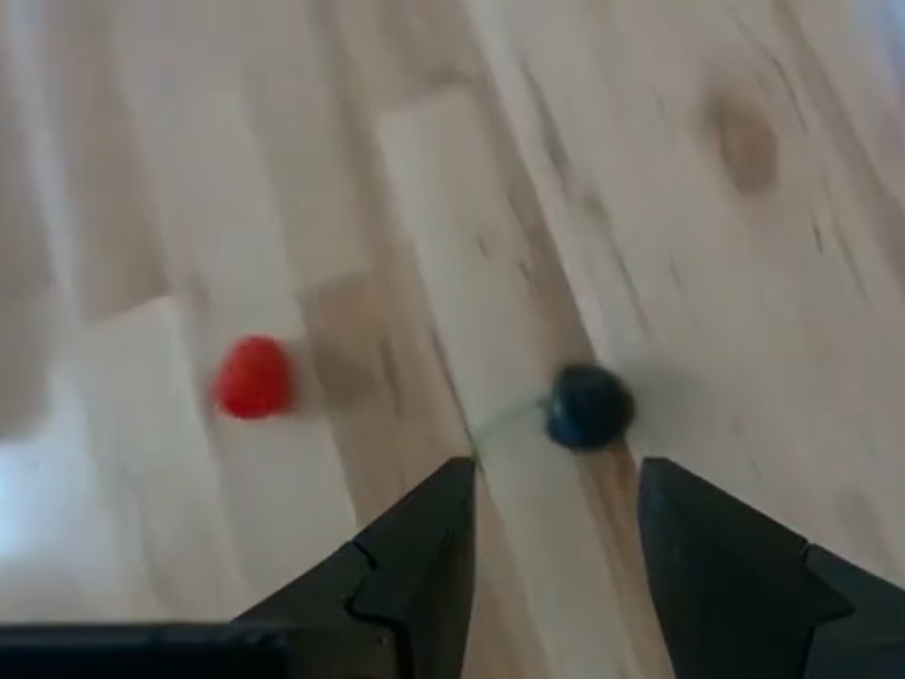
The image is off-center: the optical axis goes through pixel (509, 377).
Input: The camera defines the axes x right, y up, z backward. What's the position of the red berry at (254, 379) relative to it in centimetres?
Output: (-8.0, -0.1, -20.9)
